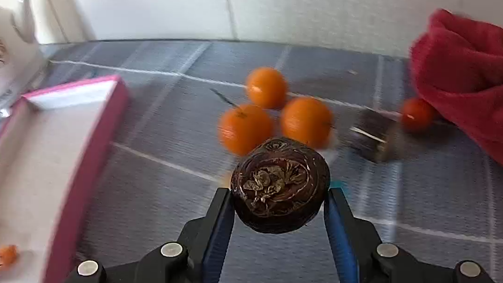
If a detector's box slid from the small red fruit at pixel (418,114) onto the dark brown wrinkled fruit at pixel (280,185) by mistake, did it slide right or left? -> left
If paper is unrolled rightward across the image from beyond both, which of the dark brown wrinkled fruit at pixel (280,185) or the small red fruit at pixel (418,114) vanishes under it second? -> the small red fruit
After exchanging the positions of the small red fruit at pixel (418,114) and the dark brown wrinkled fruit at pixel (280,185), would the camera see the dark brown wrinkled fruit at pixel (280,185) as the nearer of the two? -> no
Subtracting the camera distance of the dark brown wrinkled fruit at pixel (280,185) from that of the small red fruit at pixel (418,114), is the result negative or positive? -> positive
Suppose the gripper picks items starting from the bottom of the frame and working up. Which of the small red fruit at pixel (418,114) or the dark brown wrinkled fruit at pixel (280,185) does it pick first? -> the dark brown wrinkled fruit
